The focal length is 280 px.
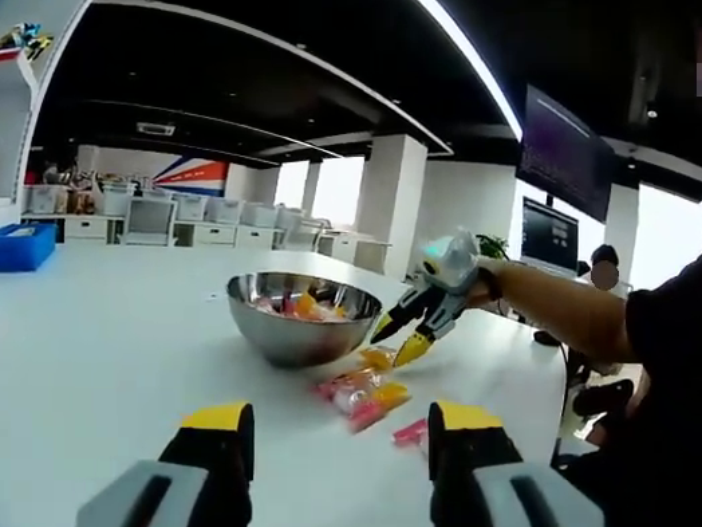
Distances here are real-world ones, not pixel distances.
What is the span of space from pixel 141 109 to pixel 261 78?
2986mm

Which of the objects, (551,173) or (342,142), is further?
(342,142)

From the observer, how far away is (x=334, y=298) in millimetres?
420

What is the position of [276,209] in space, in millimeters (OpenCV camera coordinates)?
(-738, -537, 2720)

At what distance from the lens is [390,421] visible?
25.7 centimetres

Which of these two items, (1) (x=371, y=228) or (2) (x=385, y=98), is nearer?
(2) (x=385, y=98)

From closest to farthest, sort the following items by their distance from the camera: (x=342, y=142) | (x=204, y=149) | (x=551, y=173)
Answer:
(x=551, y=173) < (x=342, y=142) < (x=204, y=149)

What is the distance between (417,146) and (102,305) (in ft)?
16.218

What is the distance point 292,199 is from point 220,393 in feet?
20.088

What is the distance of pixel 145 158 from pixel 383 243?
6.350 metres

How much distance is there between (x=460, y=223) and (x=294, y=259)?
4.291m

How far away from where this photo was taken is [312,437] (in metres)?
0.215

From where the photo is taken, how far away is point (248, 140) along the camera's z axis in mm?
5647

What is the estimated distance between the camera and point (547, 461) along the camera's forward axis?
0.603ft

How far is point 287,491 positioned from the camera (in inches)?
5.87

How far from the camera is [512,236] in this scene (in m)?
4.126

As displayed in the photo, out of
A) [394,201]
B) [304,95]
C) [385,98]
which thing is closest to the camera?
[385,98]

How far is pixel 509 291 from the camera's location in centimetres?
38.5

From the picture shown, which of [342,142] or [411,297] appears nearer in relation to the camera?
[411,297]

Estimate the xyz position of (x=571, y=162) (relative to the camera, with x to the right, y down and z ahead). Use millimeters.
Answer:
(823, -378, 765)

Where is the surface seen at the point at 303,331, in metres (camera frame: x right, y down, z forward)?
(-0.046, 0.066, 0.267)

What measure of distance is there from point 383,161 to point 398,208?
2.890 feet

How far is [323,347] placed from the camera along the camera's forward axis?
11.20 inches
